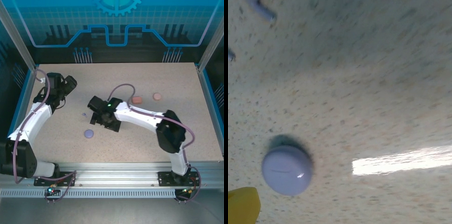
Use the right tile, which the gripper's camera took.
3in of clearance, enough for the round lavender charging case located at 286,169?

Yes.

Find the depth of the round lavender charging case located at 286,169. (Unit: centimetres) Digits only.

17.5

